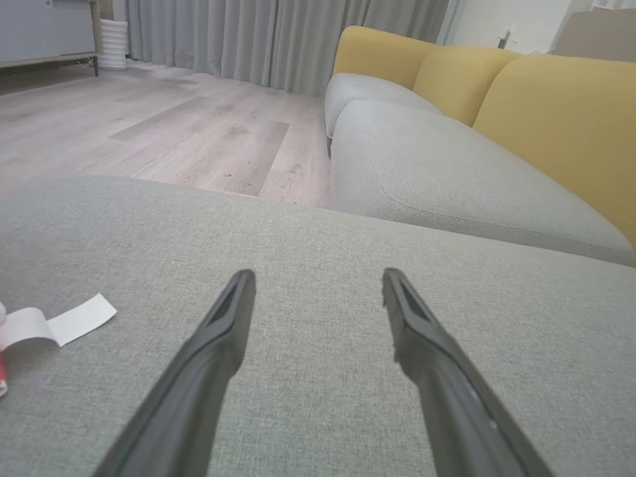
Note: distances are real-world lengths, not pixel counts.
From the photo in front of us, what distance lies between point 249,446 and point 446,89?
83.49 inches

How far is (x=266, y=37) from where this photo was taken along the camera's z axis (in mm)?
3188

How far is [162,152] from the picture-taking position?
140.0 cm

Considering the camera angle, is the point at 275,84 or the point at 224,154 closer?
the point at 224,154

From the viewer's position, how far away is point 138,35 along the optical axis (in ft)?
10.486

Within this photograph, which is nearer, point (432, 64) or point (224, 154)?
point (224, 154)

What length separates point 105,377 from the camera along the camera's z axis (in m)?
0.162

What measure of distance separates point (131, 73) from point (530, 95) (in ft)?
9.485

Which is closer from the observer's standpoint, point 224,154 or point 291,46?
point 224,154

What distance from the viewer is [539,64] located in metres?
1.155

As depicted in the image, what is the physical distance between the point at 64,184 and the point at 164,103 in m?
2.027

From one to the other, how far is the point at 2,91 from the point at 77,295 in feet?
7.578

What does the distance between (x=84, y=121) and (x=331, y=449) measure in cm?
189.7

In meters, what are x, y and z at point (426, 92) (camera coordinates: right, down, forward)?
(0.724, -0.976, 2.200)

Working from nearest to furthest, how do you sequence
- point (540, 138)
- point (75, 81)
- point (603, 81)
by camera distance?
1. point (603, 81)
2. point (540, 138)
3. point (75, 81)

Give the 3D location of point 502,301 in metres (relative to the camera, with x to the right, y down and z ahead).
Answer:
(0.159, 0.054, 0.276)

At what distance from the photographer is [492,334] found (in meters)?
0.236

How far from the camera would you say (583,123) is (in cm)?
87.7

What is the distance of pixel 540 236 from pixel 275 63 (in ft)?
10.906

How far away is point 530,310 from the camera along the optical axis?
0.272 m

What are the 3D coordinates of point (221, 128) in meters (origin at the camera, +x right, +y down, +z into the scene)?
(-0.545, -0.623, 1.862)

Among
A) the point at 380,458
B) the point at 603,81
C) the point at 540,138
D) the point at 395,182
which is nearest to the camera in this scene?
the point at 380,458

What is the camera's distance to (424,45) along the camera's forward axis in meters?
2.472
